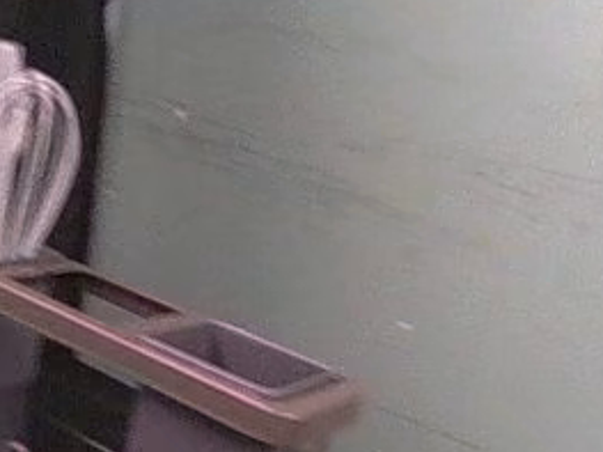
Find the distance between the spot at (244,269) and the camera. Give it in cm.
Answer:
98.8 cm
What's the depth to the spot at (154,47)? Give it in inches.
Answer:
40.9 in
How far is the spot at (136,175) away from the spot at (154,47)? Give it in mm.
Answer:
145 mm
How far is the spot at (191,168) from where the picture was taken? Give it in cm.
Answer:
102.0 cm
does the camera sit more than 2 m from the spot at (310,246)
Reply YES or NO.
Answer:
NO
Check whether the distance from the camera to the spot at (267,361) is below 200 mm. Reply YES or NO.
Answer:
NO
